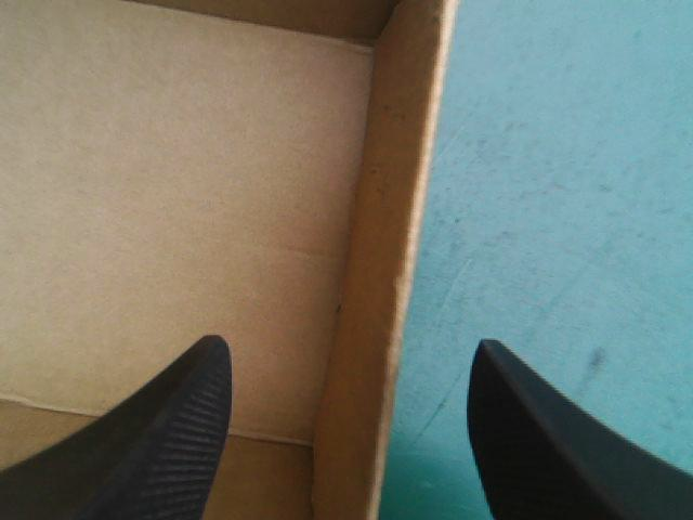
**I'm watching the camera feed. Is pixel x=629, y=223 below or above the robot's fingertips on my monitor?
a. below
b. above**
b

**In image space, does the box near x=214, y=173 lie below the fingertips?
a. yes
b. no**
b

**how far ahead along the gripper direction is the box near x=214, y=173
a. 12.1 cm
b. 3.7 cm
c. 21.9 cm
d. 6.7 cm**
a

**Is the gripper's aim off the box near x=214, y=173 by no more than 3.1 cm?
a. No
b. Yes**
a

